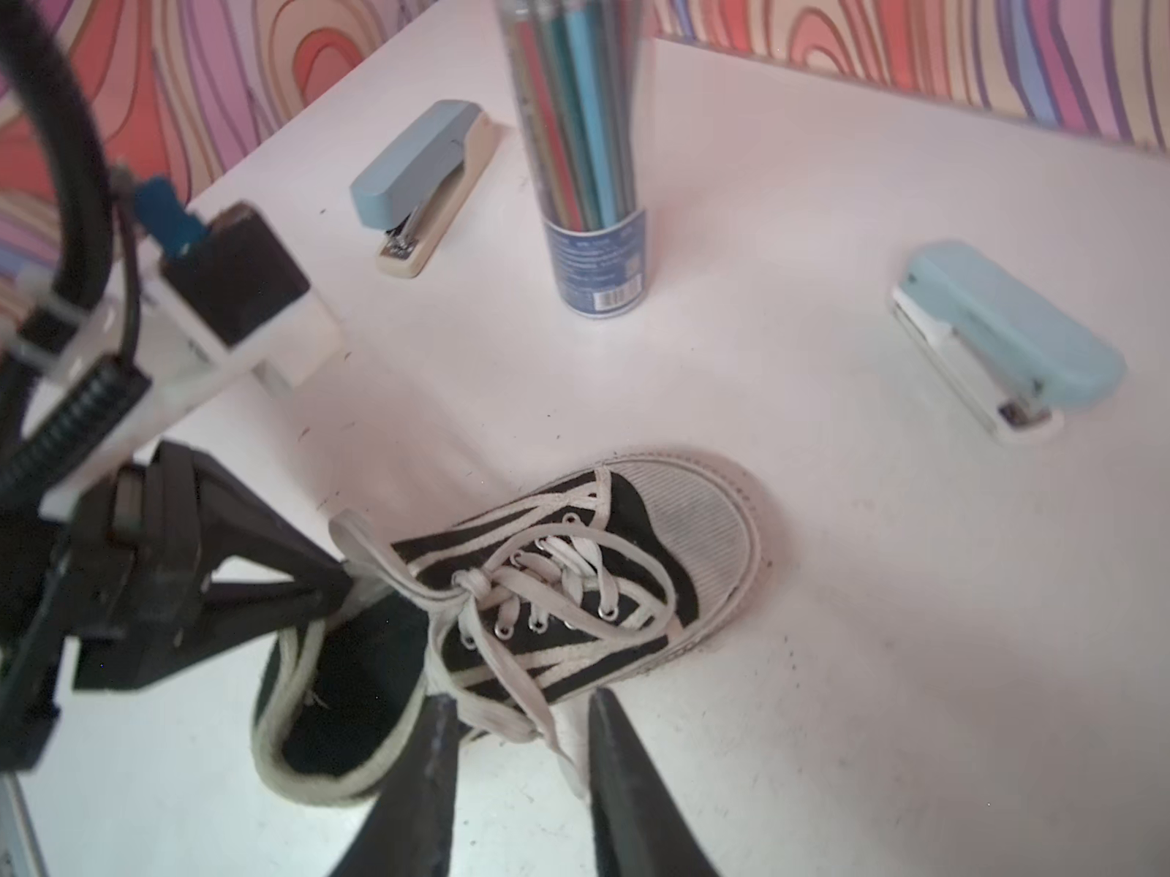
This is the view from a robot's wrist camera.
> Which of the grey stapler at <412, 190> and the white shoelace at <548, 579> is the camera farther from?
the grey stapler
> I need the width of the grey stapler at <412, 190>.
0.071 m
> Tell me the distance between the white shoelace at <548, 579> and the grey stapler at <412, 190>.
0.284 m
